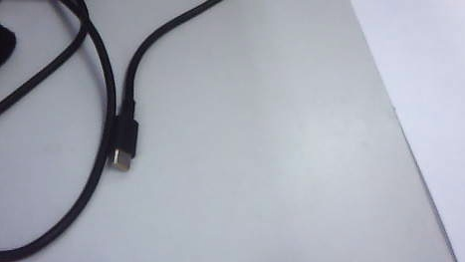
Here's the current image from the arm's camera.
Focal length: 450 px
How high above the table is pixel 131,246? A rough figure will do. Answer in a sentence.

Its height is 0 in.

